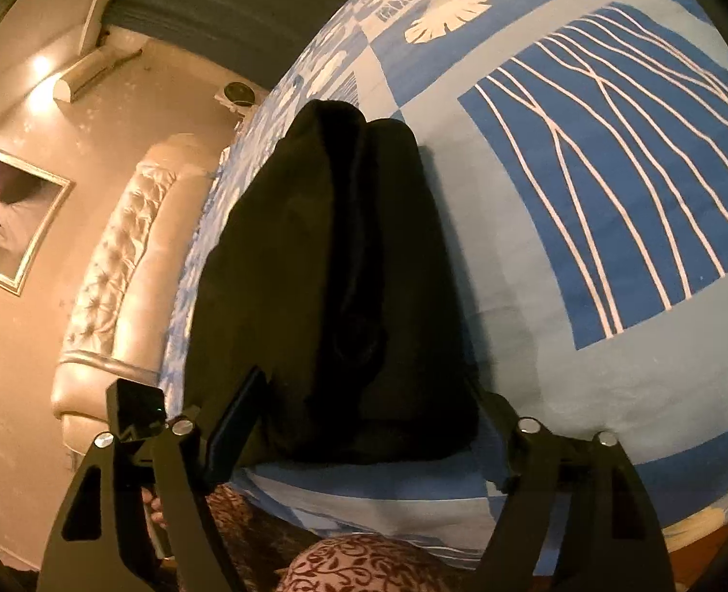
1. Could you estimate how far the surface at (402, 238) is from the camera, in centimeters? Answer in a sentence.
The estimated depth of the surface at (402, 238) from the camera is 11.2 cm.
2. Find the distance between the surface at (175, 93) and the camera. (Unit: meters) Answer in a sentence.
The camera is separated from the surface at (175, 93) by 1.866 m.
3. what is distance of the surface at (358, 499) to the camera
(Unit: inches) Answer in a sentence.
The camera is separated from the surface at (358, 499) by 4.9 in.
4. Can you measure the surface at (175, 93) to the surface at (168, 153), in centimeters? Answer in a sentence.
Measured point to point, the surface at (175, 93) and the surface at (168, 153) are 114.9 cm apart.
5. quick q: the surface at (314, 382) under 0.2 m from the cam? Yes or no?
Yes
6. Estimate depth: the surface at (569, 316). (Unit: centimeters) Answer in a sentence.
The surface at (569, 316) appears at a camera distance of 7.9 cm.
